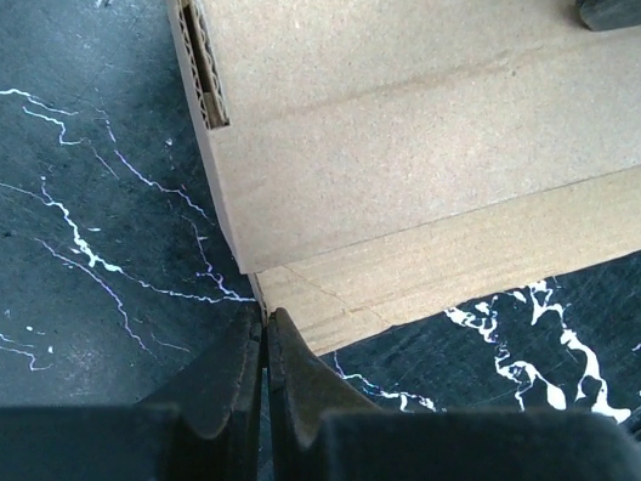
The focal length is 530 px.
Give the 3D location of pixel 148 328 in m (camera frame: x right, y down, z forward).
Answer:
(-0.054, 0.027, 0.159)

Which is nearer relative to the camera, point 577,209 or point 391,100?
point 391,100

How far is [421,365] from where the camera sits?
7.51 inches

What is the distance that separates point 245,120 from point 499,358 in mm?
143

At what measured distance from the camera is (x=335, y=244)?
112mm

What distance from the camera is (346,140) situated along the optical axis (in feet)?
0.352

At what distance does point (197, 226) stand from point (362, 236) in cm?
6.1

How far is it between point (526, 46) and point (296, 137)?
5.3cm

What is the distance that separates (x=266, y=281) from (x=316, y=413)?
0.086 m

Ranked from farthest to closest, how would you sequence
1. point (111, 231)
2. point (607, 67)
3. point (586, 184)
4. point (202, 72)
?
point (586, 184)
point (111, 231)
point (607, 67)
point (202, 72)

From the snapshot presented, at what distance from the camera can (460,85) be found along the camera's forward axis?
0.367ft

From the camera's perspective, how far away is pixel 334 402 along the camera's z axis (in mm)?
80

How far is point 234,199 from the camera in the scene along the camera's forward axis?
0.342 feet

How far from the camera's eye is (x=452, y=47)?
0.110 metres

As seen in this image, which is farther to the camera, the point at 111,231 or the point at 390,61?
the point at 111,231

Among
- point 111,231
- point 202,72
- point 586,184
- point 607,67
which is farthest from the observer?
point 586,184

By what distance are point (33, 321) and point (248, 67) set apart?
104 mm

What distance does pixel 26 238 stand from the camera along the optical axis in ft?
0.463

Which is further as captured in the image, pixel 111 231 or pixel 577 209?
pixel 577 209

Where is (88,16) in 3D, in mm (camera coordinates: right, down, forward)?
(-59, -57, 129)

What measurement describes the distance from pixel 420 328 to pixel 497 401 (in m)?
0.049

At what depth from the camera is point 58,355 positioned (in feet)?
0.506

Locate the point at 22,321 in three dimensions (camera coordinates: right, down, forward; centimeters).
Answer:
(-8.9, 2.4, 14.8)
